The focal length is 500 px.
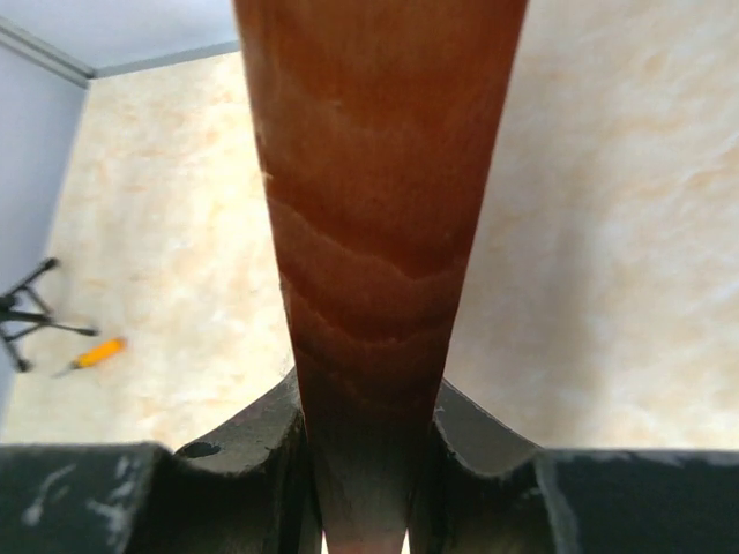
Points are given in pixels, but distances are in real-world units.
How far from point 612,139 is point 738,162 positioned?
8.7 centimetres

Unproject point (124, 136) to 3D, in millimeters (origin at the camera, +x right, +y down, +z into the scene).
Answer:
(-362, -207, 742)

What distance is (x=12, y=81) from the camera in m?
0.79

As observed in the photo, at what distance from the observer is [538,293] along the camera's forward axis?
0.40 m

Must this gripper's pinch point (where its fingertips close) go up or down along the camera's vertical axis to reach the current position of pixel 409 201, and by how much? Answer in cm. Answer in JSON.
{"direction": "up", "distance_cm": 2.9}

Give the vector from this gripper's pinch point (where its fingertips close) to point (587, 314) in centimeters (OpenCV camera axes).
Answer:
(16.5, 0.7, 22.4)

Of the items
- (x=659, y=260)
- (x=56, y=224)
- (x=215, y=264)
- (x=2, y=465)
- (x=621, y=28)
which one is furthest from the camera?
(x=56, y=224)

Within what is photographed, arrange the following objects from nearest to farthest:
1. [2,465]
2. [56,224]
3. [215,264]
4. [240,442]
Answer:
1. [2,465]
2. [240,442]
3. [215,264]
4. [56,224]

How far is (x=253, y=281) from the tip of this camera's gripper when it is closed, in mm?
419

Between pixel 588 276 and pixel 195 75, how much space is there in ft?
1.89

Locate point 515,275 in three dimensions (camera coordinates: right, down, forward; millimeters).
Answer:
(120, -1, 406)

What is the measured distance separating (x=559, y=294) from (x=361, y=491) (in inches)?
13.06

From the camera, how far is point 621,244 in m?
0.37

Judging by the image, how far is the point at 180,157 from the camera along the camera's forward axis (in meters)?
0.66

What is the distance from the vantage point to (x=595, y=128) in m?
0.40

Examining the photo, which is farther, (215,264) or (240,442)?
(215,264)

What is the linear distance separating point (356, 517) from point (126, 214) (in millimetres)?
704

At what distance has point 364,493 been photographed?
0.09 metres

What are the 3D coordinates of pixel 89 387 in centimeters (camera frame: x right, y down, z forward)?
(-37.3, 14.7, 66.9)

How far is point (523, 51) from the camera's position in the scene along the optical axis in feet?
1.45

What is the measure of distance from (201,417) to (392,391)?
0.53 m

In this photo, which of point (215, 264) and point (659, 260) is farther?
point (215, 264)

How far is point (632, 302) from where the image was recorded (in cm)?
35.9

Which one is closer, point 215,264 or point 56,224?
point 215,264

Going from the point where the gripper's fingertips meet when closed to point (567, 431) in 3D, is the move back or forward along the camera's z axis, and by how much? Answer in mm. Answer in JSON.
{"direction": "forward", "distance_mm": 216}

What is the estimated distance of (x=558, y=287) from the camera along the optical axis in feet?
1.27

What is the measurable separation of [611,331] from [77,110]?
0.91 metres
